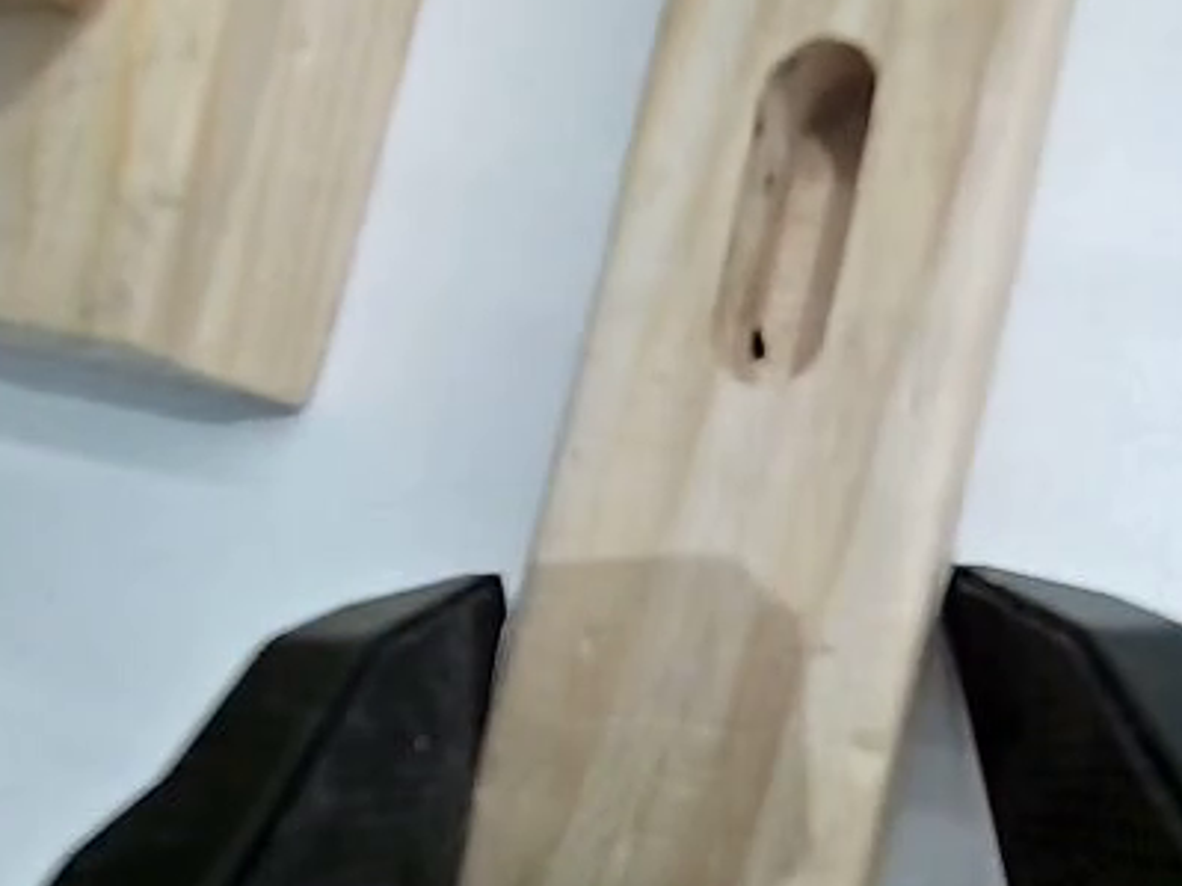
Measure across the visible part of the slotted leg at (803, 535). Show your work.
True span ≈ 4.0 cm
Edge pixels: (551, 477), (946, 569)
Span in pixels = √((946 - 551)² + (569 - 477)²) = 406 px
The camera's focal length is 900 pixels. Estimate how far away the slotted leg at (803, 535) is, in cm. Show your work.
Distance from the camera = focal length × true span / span in pixels = 900 × 4.0 / 406 = 8.9 cm
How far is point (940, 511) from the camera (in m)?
0.085
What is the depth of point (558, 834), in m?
0.087
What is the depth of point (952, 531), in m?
0.088
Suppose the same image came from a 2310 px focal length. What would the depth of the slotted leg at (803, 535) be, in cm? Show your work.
Distance from the camera = focal length × true span / span in pixels = 2310 × 4.0 / 406 = 22.8 cm
